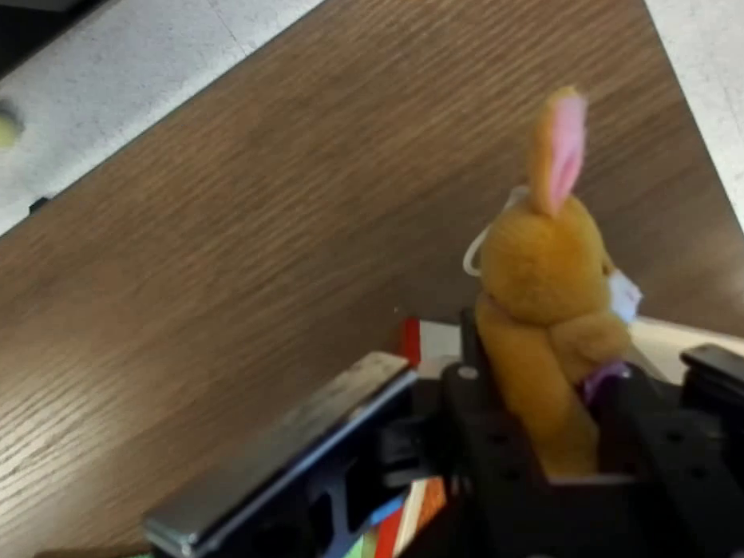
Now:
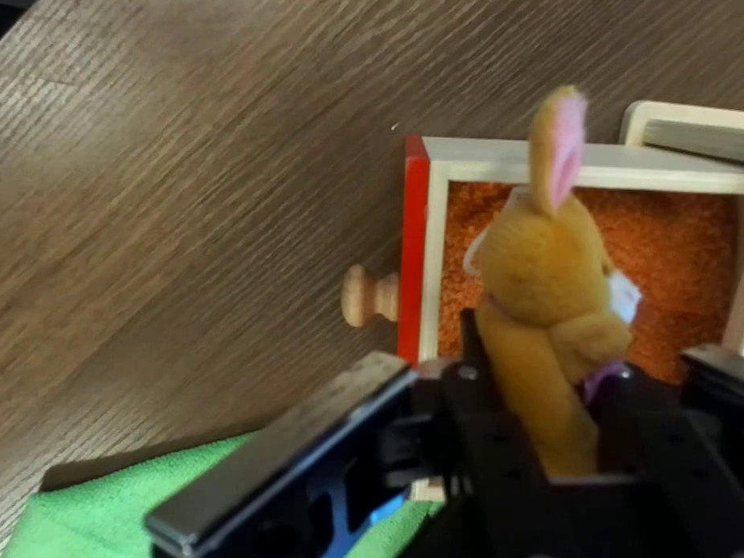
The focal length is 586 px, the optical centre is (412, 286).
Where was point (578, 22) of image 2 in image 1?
hidden
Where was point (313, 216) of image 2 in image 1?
[308, 374]
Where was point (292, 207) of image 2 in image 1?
[290, 365]
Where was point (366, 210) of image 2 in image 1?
hidden
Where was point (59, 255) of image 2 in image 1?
[71, 382]
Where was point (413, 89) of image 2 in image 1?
[413, 281]
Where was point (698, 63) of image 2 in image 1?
[668, 287]
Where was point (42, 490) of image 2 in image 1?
out of view
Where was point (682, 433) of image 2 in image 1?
on the gripper
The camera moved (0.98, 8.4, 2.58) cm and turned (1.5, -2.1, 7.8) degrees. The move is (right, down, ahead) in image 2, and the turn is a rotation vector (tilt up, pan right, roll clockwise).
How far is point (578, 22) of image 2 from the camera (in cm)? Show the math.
In image 1: hidden, so can't triangulate
Depth by eye: about 23.5 cm
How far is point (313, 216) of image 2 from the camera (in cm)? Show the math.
In image 1: (308, 374)
Lens distortion: small
With the camera's turn undone = (308, 374) rotated by (-1.5, 2.1, -7.8) degrees = (343, 401)
Shift in y = 401 - 216 = 185 px
Pixels from centre = 401 - 286 = 115 px
Depth = (focal length * move down - pixels from centre * move ahead) / shift = (586 * 8.4 - 115 * 2.58) / 185 = (4922.4 - 296.7) / 185 = 4625.7 / 185 = 25.0 cm
